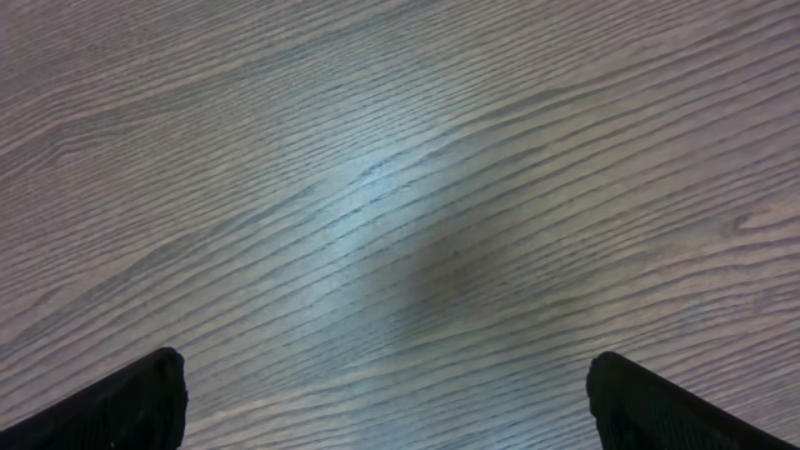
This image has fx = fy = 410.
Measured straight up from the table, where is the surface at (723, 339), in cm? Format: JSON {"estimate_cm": 0.0}
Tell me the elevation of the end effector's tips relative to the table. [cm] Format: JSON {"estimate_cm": 16.9}
